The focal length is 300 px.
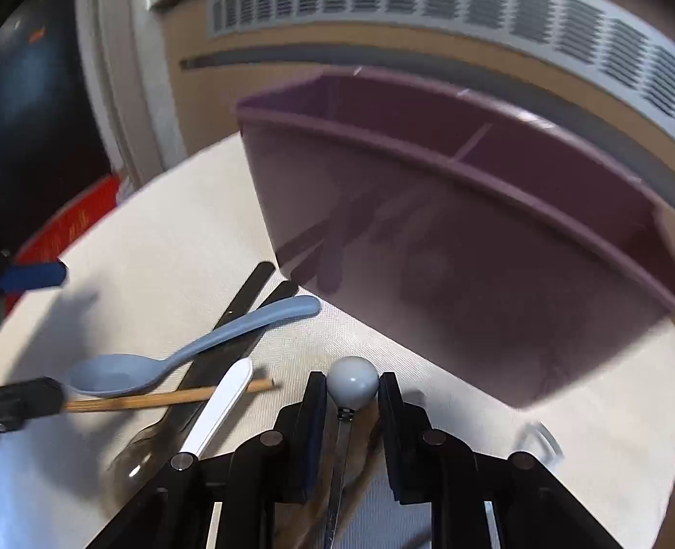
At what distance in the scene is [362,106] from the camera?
0.515 ft

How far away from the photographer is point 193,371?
147 mm

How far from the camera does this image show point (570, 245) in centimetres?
6.6

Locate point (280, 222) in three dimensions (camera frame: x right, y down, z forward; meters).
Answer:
(-0.029, -0.027, 0.150)

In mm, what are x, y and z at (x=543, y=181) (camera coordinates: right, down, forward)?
(101, -49, 118)

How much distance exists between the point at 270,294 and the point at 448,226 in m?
0.121

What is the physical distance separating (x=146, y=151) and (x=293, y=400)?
0.644 metres

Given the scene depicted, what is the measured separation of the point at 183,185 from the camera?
27.9 centimetres

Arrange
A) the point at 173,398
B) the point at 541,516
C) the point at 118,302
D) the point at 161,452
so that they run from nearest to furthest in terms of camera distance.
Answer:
the point at 541,516 → the point at 161,452 → the point at 173,398 → the point at 118,302

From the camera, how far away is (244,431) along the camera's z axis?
0.423ft

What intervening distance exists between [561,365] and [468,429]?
0.058 metres

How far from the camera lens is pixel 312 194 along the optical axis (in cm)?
12.4

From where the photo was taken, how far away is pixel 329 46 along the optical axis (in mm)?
262

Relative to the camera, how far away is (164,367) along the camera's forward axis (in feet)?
0.475

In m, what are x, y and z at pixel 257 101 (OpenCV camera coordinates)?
(-0.038, -0.082, 0.120)

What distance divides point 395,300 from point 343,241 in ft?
0.122

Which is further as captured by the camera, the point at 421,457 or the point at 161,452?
the point at 161,452

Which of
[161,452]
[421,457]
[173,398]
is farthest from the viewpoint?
[173,398]

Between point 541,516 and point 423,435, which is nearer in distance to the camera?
point 541,516

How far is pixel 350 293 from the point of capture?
157mm

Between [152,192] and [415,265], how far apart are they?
303 millimetres

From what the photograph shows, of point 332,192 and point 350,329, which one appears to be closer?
point 332,192

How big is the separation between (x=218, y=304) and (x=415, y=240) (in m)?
0.131
